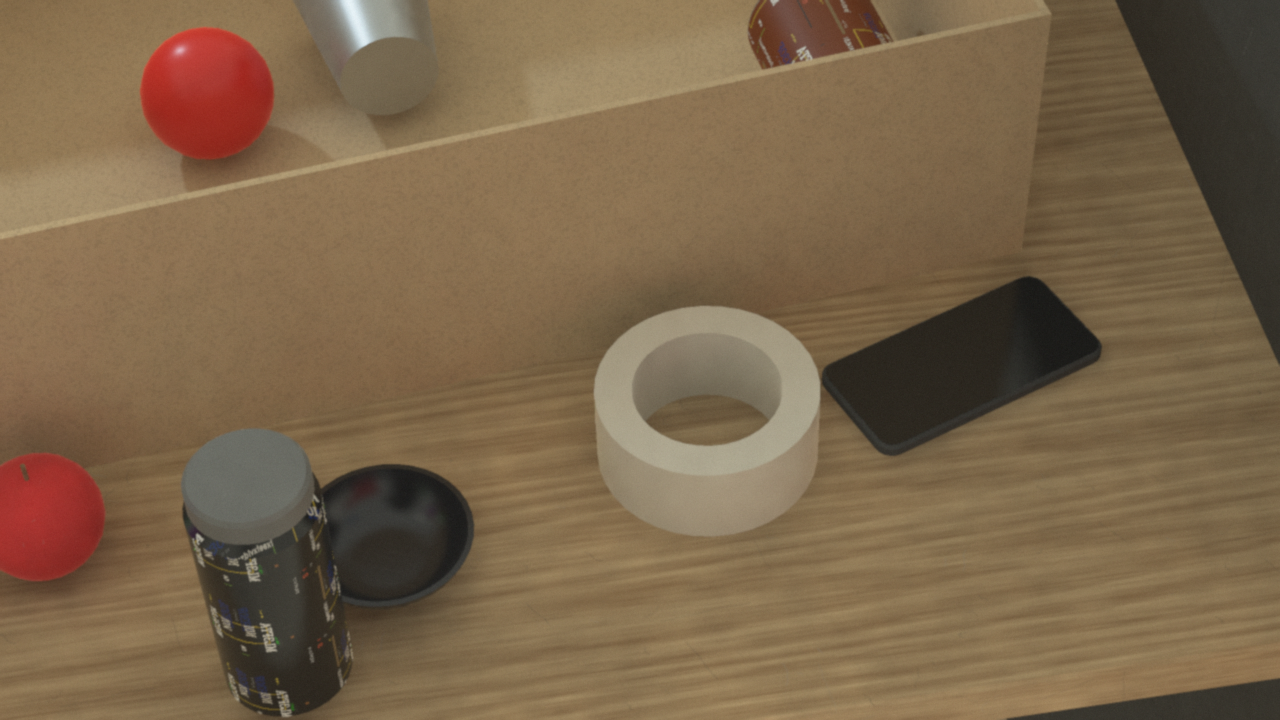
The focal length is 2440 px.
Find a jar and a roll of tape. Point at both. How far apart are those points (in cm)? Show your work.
Jar: pixel (267, 571), depth ≈ 107.1 cm
Roll of tape: pixel (707, 367), depth ≈ 127.3 cm
Difference across the image ≈ 21.8 cm
Depth difference = 127.3 − 107.1 = 20.2 cm
Straight-line distance = √(difference across the image² + depth difference²) = √(21.8² + 20.2²) = 29.7 cm
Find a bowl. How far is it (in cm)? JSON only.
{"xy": [396, 534], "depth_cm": 122.7}
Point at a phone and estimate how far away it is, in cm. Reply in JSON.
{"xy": [960, 365], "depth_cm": 128.7}
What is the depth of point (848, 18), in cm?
137.4
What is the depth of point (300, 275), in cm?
121.1
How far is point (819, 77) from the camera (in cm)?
121.4
